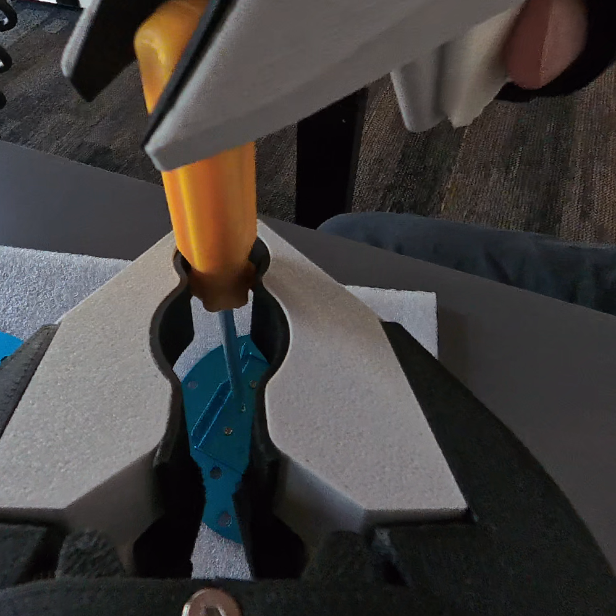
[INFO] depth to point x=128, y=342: 87 mm
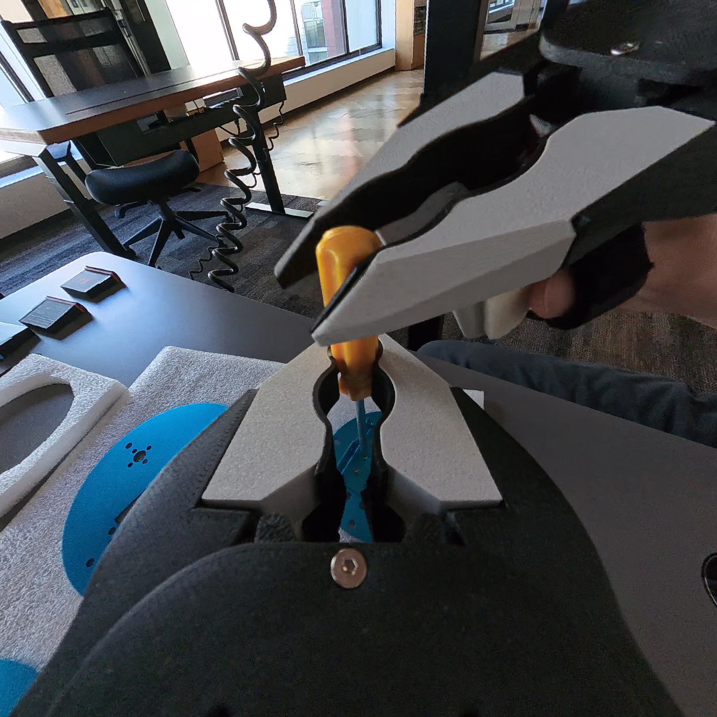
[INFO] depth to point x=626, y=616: 135 mm
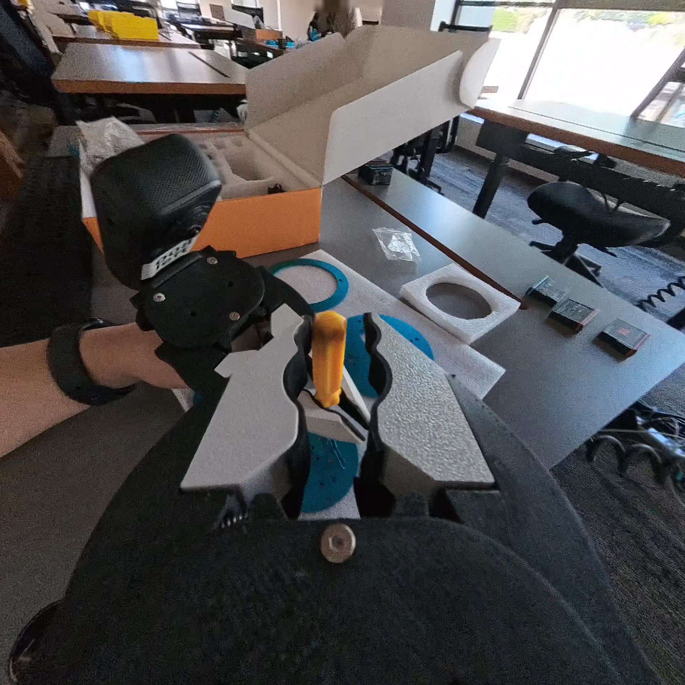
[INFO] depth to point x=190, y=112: 1152 mm
